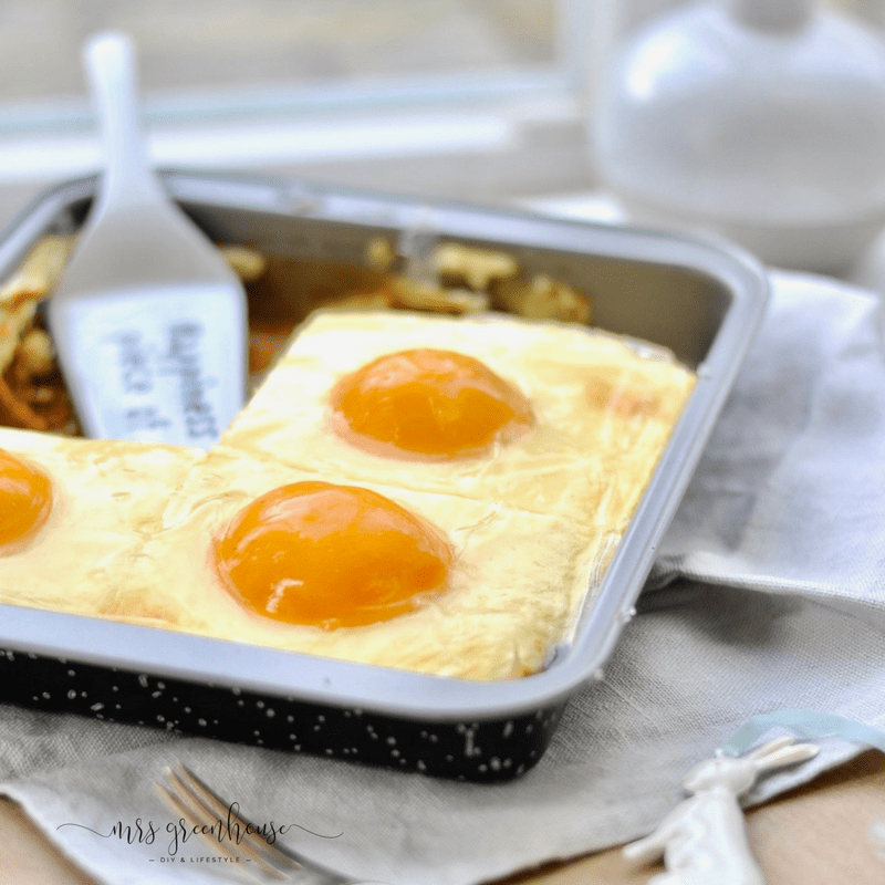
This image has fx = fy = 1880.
Does a 20 centimeters opening suffice to grasp the white ceramic cake server across its width? -> Yes
